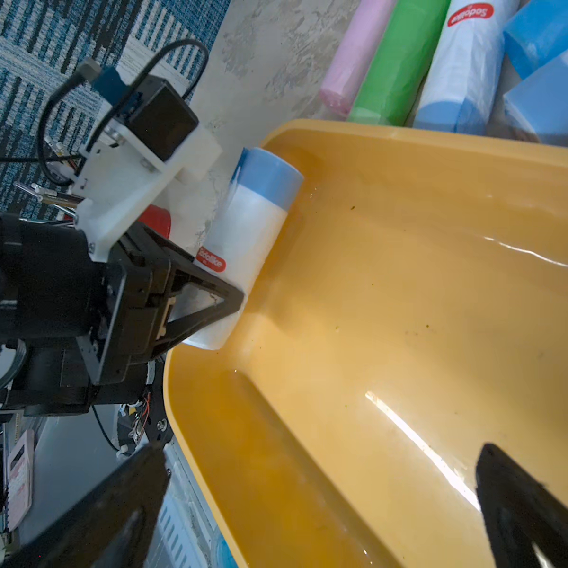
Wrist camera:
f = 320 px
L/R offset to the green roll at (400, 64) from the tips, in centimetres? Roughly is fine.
6 cm right.

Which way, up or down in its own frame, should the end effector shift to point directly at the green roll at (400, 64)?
Up.

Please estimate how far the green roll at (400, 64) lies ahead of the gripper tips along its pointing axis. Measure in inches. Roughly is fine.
9 in.

